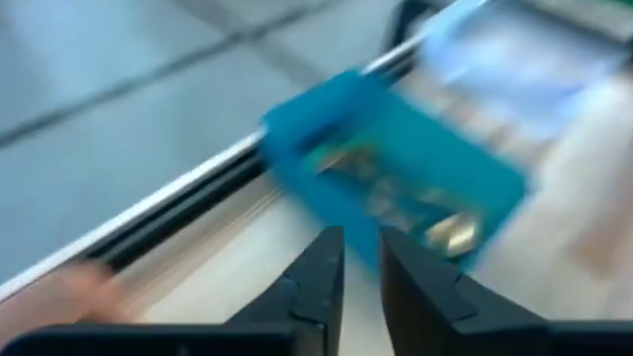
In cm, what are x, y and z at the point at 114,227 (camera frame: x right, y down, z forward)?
(-14.7, 3.6, 28.6)

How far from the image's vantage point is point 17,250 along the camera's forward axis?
1.189 m

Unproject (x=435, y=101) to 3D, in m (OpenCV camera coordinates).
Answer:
(0.136, -0.087, 0.439)

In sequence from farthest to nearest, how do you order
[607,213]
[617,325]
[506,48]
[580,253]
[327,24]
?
1. [327,24]
2. [506,48]
3. [607,213]
4. [580,253]
5. [617,325]

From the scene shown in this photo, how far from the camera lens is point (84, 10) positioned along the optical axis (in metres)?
2.092

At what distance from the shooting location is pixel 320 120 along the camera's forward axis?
0.359 meters

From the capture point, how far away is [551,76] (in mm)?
473

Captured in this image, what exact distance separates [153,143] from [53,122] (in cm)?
41.9

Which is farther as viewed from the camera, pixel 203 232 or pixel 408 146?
pixel 408 146

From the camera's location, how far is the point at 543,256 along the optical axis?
1.043ft

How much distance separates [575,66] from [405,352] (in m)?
0.503

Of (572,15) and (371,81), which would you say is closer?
(371,81)

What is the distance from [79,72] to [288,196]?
1811mm

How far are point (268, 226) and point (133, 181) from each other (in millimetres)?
1222

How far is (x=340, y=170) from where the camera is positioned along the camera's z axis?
35.2 centimetres

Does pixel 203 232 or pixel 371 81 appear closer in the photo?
pixel 203 232

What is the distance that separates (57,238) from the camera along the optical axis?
48.13 inches

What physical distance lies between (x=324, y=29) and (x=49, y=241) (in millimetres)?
1618

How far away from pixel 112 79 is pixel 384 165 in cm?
172.5

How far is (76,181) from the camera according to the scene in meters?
1.365

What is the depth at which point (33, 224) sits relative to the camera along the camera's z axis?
1248mm

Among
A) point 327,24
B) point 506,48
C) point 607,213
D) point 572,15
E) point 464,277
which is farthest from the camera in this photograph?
point 327,24

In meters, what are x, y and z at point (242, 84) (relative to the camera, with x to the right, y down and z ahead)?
(-0.335, -0.421, 1.767)
